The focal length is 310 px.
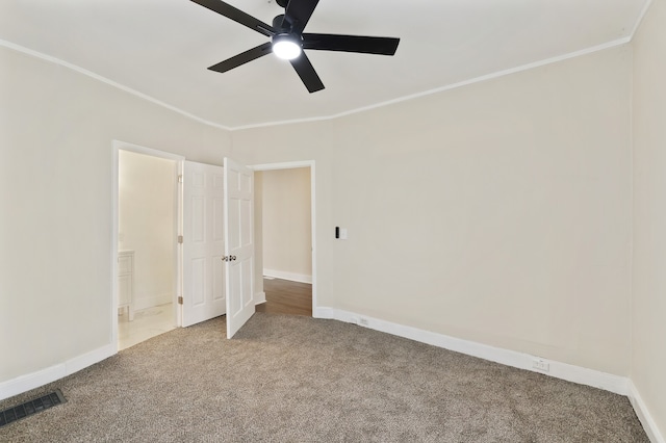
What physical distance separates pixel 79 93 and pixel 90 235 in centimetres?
128

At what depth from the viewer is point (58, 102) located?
2600mm

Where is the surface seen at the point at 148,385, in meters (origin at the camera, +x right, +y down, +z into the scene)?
(-1.48, 1.31, 2.46)

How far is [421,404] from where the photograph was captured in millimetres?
2203

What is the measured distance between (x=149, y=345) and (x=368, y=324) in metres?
2.41

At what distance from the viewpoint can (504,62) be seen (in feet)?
8.70

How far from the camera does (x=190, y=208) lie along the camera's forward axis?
380 cm

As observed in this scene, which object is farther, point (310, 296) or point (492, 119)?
point (310, 296)

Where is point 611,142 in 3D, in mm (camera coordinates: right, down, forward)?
(2118, -598, 2340)

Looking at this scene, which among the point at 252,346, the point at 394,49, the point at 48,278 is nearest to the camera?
the point at 394,49

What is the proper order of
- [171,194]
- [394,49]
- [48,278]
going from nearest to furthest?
1. [394,49]
2. [48,278]
3. [171,194]

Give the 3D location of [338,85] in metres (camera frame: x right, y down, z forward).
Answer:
(0.06, -1.37, 3.11)

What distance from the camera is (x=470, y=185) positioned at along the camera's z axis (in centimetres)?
299

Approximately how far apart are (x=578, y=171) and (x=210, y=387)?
339 centimetres

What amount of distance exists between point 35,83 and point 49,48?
30 centimetres

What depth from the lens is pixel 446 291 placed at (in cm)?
315

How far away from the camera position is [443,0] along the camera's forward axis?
1.88 m

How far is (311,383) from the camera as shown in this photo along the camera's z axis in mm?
2482

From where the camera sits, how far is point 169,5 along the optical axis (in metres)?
1.91

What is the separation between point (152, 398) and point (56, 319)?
1132mm

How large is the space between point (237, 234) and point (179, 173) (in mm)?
1047

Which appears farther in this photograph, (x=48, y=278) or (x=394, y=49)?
(x=48, y=278)

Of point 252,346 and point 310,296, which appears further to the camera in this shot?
point 310,296
